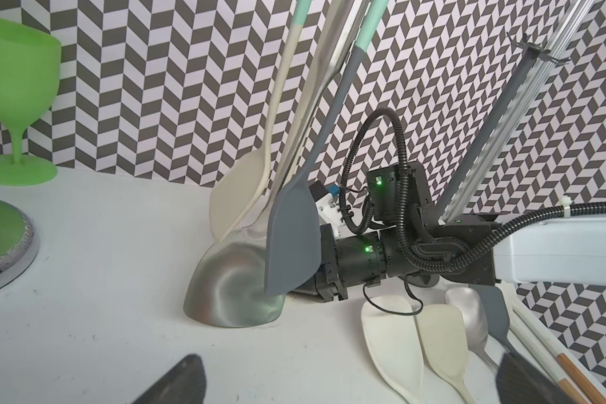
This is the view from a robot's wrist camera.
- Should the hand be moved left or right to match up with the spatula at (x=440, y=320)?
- right
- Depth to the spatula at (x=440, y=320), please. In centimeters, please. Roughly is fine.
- 44 cm
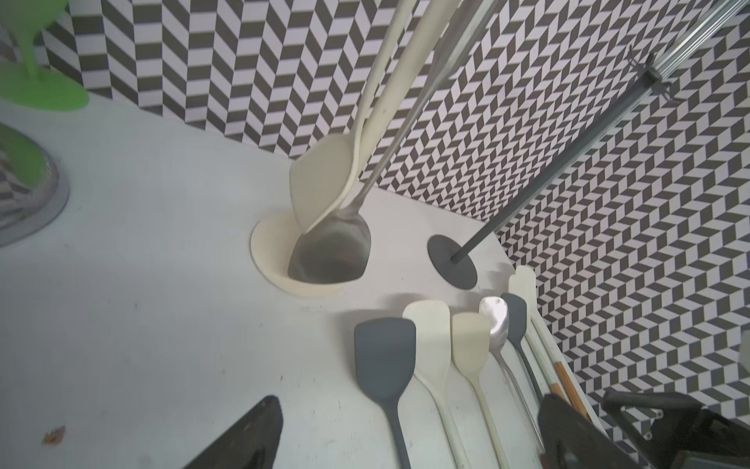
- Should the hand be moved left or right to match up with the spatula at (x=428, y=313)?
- right
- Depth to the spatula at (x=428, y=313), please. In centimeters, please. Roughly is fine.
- 40 cm
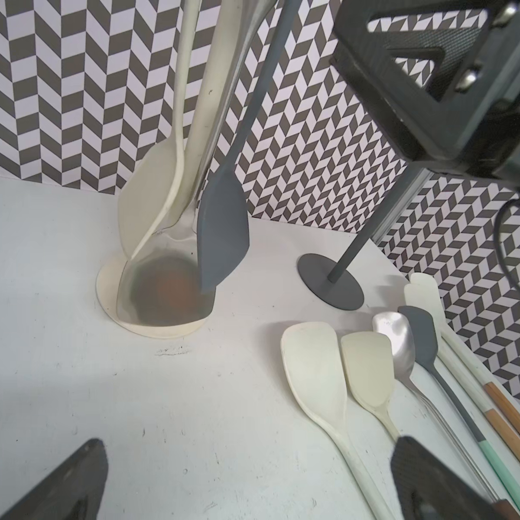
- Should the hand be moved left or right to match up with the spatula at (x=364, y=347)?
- right
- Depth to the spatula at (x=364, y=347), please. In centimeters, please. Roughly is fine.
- 39 cm
